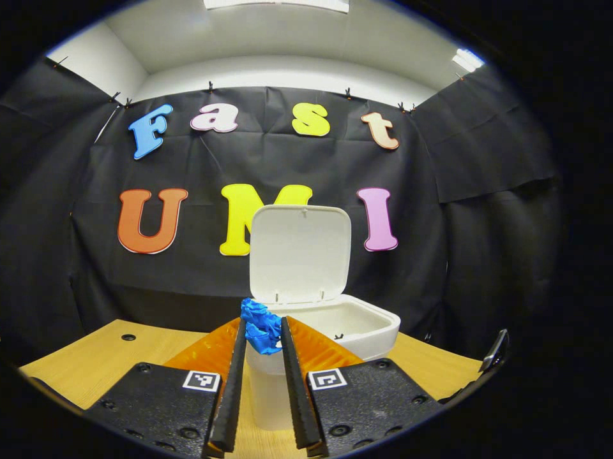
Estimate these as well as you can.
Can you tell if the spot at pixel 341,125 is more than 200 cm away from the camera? no
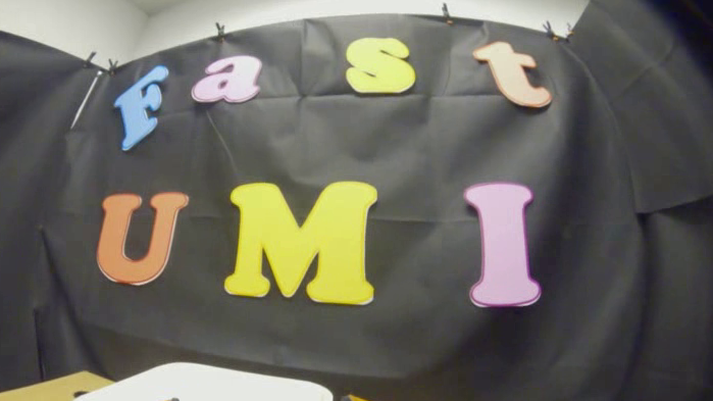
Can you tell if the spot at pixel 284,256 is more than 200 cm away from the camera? no
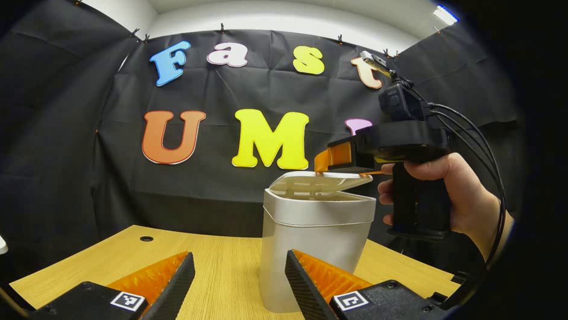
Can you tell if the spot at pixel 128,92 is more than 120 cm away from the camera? no
